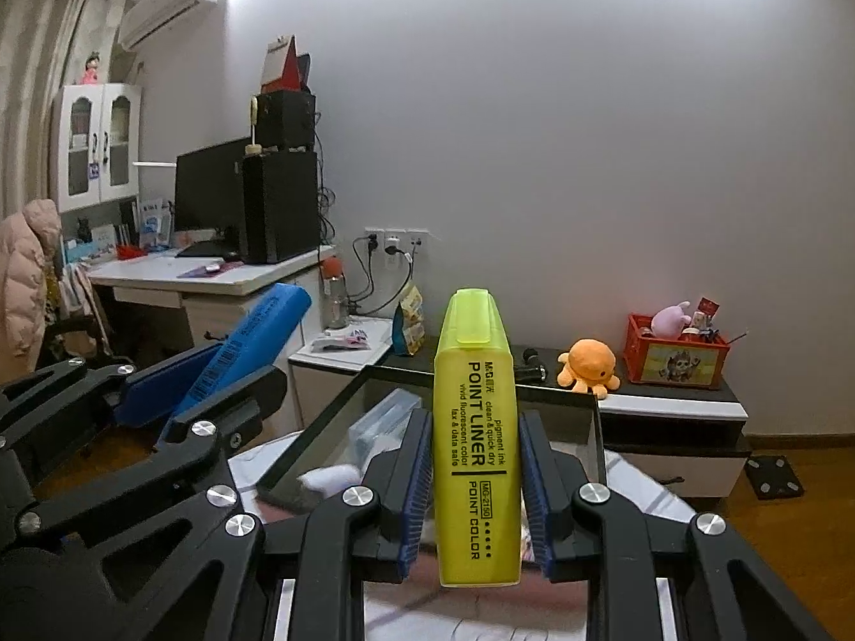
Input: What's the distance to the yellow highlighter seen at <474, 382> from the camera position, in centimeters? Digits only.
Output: 11.6
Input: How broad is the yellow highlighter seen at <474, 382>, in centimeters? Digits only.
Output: 2.3
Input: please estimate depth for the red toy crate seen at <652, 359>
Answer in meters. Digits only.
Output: 1.126
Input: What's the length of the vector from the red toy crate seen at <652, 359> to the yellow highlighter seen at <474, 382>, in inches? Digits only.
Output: 45.5
